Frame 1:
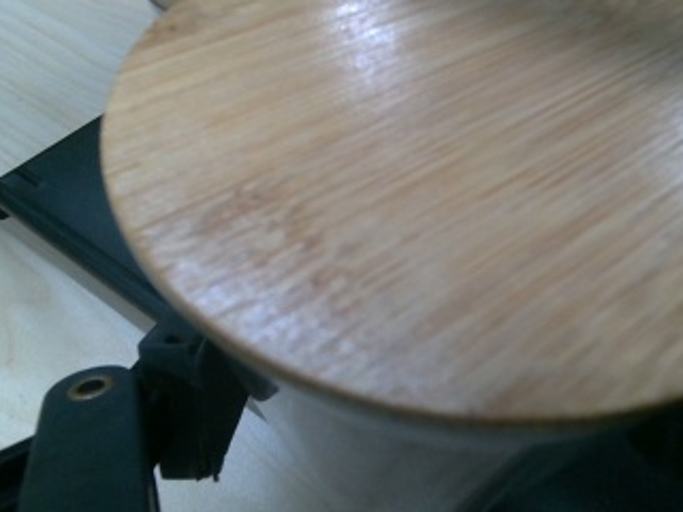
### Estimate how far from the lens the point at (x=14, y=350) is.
Its depth is about 16 centimeters.

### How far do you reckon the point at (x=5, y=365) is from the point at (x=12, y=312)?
About 2 centimeters apart.

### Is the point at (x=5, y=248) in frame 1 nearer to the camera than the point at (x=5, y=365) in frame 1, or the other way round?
It's the point at (x=5, y=365) in frame 1.

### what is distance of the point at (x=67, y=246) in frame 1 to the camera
It's roughly 17 centimeters from the lens.

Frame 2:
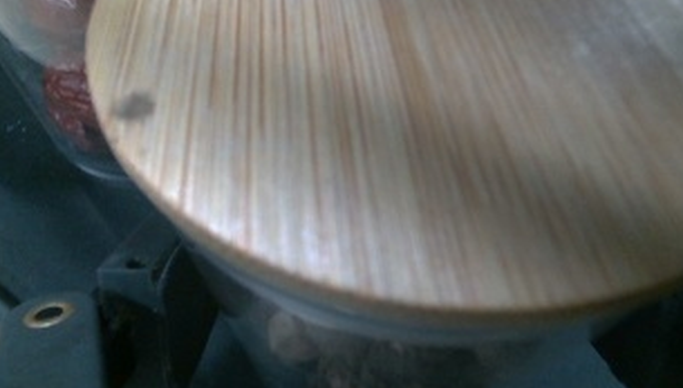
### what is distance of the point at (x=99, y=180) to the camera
The camera is 13 centimeters from the point at (x=99, y=180).

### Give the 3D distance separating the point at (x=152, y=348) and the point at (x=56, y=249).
Estimated: 6 centimeters.

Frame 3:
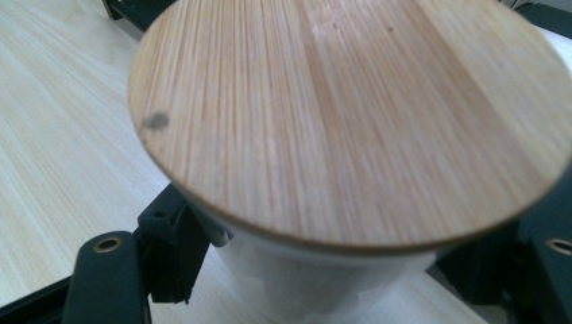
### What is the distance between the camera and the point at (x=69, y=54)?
I'd say 23 centimeters.

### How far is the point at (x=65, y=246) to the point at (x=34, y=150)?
Around 7 centimeters.

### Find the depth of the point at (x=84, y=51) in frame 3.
The camera is 24 centimeters from the point at (x=84, y=51) in frame 3.

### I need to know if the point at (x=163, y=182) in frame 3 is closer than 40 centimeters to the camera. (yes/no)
yes

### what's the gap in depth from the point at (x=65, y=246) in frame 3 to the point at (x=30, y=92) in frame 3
It's 6 centimeters deeper.

